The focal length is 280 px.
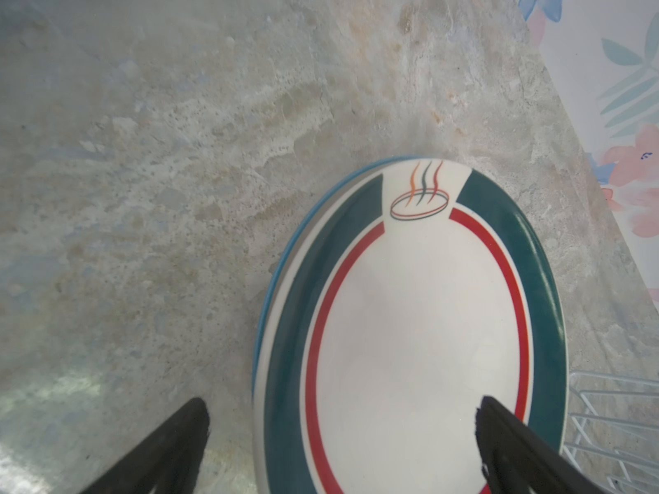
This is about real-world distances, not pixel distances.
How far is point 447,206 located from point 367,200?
6.0 centimetres

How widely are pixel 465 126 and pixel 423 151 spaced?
0.192 ft

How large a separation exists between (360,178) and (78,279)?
0.124m

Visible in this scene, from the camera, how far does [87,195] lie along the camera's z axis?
12.0cm

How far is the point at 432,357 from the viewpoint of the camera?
16.1cm

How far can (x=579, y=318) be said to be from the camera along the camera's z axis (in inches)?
11.15

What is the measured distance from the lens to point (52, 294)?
0.113 metres

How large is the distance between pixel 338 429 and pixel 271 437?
0.044 meters

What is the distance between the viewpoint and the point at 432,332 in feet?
0.536

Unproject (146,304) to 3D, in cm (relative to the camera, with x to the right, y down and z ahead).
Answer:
(-7.9, 2.4, 12.4)

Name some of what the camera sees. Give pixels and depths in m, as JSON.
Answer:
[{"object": "teal-rimmed plate", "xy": [416, 342], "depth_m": 0.158}]

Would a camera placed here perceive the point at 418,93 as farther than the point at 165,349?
Yes

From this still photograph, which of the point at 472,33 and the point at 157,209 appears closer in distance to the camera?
the point at 157,209

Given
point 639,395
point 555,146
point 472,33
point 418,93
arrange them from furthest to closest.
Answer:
point 639,395 > point 555,146 > point 472,33 > point 418,93

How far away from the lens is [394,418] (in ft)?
0.478

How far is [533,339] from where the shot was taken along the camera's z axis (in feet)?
0.582

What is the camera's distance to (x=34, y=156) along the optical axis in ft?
0.378

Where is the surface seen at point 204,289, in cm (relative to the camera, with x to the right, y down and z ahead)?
(-5.9, 1.9, 13.4)
